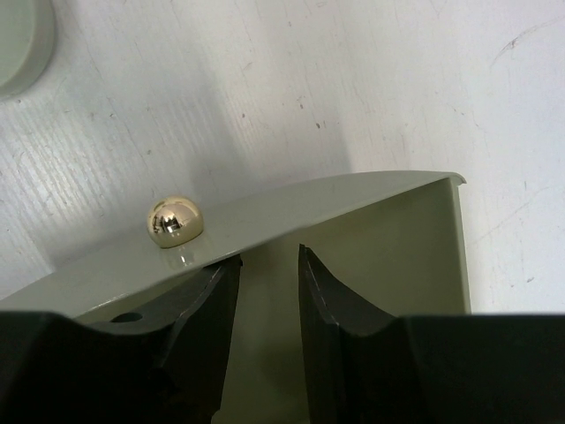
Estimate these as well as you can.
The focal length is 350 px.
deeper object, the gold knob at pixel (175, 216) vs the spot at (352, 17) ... The spot at (352, 17).
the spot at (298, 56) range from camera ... 7.6 in.
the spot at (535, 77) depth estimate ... 9.4 in.
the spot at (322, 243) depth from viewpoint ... 7.8 in.
